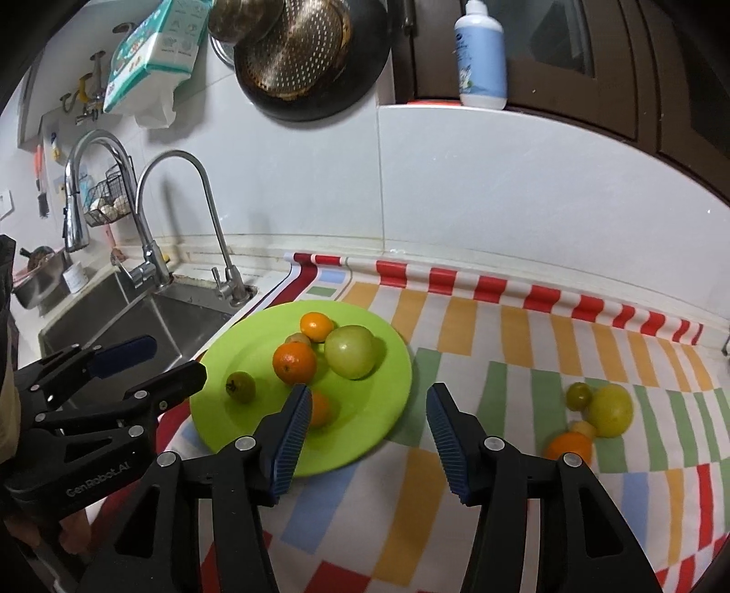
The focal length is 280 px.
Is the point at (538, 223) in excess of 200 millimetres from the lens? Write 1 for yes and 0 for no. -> 1
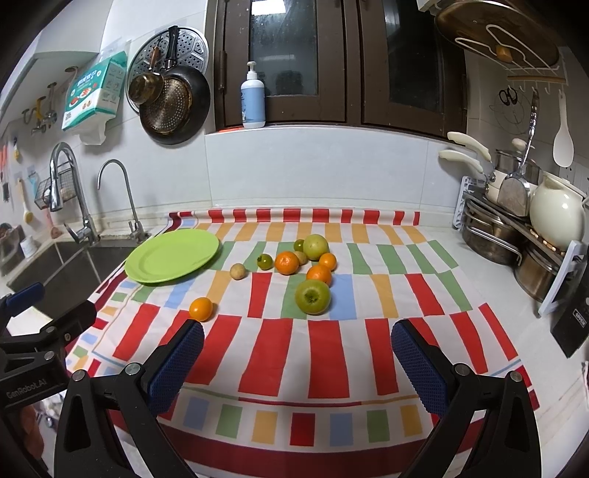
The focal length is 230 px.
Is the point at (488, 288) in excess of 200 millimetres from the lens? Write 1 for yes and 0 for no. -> 1
